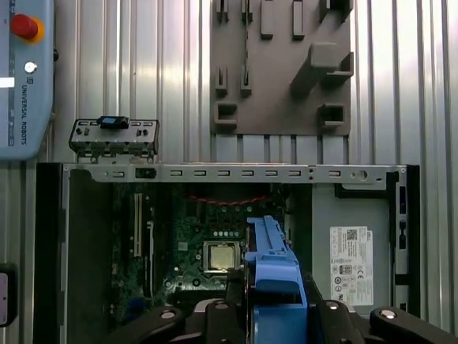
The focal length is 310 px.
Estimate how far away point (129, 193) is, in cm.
43.8
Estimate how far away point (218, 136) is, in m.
0.460
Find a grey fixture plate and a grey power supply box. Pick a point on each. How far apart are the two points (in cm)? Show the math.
Grey fixture plate: at (276, 68), depth ~ 45.7 cm
Grey power supply box: at (351, 241), depth ~ 30.7 cm
Difference across the image ~ 22.2 cm
Depth difference = 45.7 - 30.7 = 15.0 cm
Distance = sqrt(difference across the image**2 + depth difference**2) = sqrt(22.2**2 + 15.0**2) = 26.8 cm
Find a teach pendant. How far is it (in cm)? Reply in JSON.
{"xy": [24, 59], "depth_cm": 41.5}
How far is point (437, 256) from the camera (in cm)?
47.0
